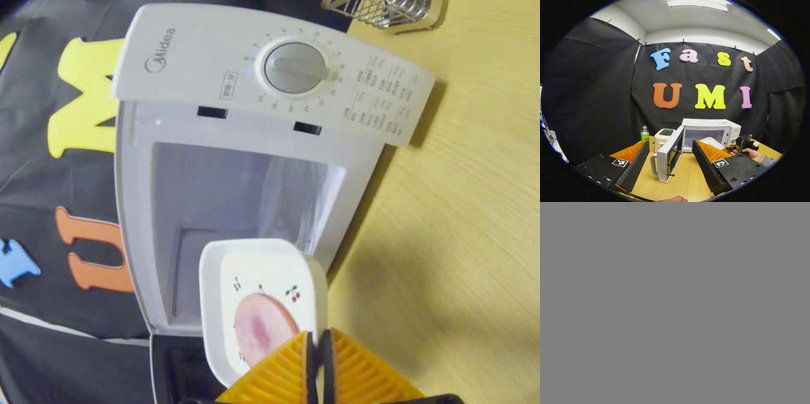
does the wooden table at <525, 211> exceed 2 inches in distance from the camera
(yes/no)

Yes

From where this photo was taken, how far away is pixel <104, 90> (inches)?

17.5 inches

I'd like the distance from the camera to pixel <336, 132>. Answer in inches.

8.4 inches

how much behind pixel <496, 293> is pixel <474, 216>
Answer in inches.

1.2 inches

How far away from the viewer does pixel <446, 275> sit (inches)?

6.2 inches

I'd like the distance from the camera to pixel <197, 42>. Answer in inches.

5.5 inches

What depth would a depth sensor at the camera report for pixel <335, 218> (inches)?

10.8 inches

